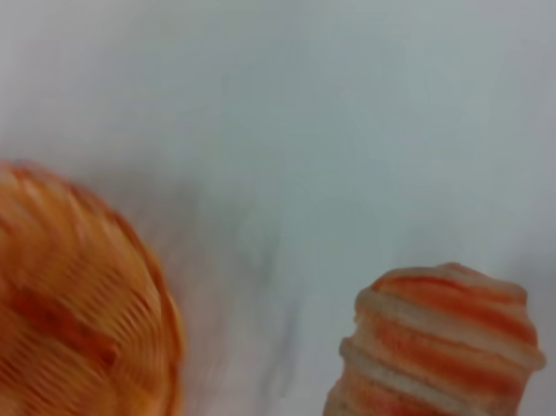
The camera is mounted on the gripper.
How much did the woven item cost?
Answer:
Can't tell from the photo.
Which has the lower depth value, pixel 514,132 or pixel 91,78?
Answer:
pixel 514,132
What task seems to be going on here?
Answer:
It may be picking up or placing an object near a basket, but the photo doesn't make it certain.
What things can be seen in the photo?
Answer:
A woven basket, an orange-and-cream ridged object, and a pale surface.
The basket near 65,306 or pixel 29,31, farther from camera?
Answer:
pixel 29,31
